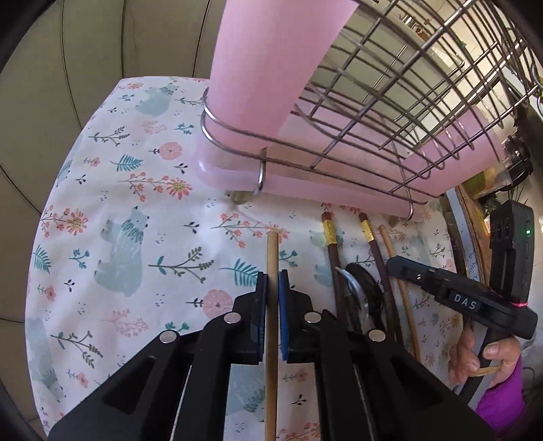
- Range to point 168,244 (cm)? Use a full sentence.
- From the lens, point 168,244 is about 13.4cm away.
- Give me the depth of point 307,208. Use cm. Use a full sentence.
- The depth of point 307,208 is 18.6cm.
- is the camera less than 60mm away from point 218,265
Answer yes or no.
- No.
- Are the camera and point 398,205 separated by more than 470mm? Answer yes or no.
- No.
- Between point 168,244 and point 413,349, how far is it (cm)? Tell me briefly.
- Straight-line distance, point 413,349 to point 168,244: 26.2cm.
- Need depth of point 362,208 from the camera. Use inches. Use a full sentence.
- The z-distance from the camera to point 362,208 is 7.2in.
